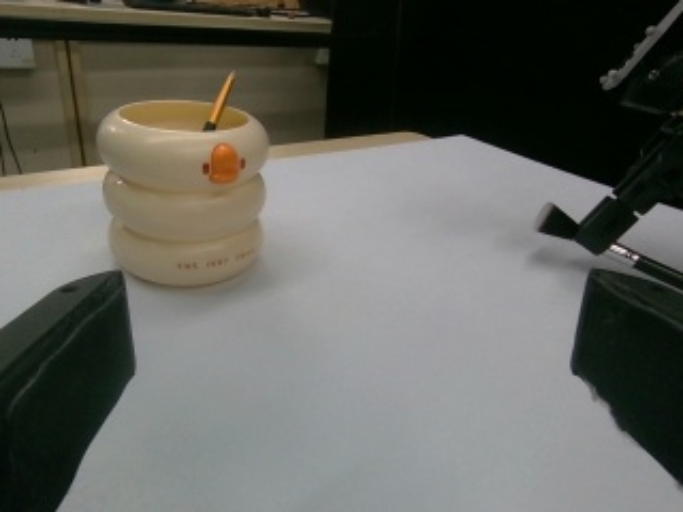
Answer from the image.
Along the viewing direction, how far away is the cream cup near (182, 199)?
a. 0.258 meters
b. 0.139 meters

a. 0.258 meters

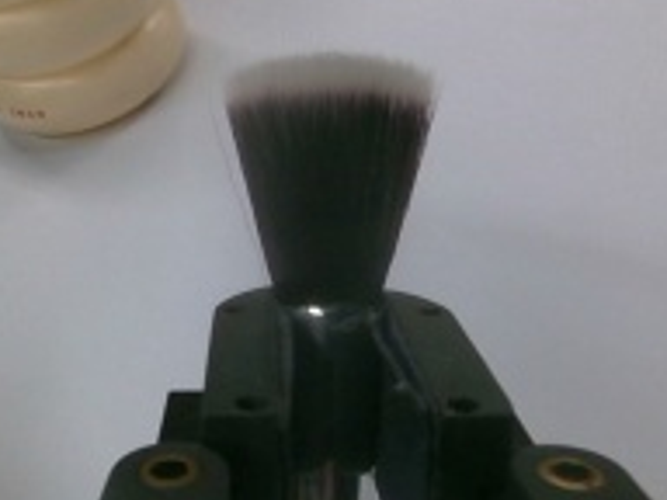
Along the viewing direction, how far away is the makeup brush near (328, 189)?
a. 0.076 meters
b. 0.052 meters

a. 0.076 meters

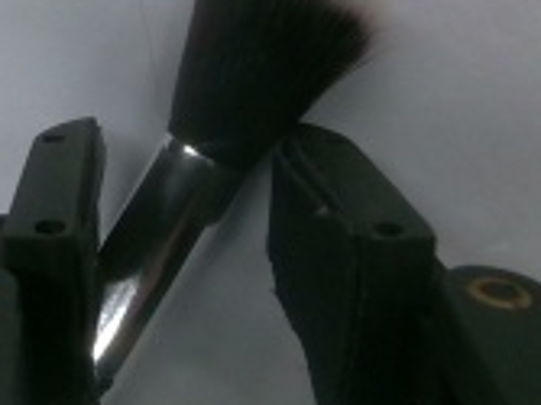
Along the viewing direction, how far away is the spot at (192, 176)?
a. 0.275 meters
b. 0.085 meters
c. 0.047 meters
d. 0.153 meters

b. 0.085 meters

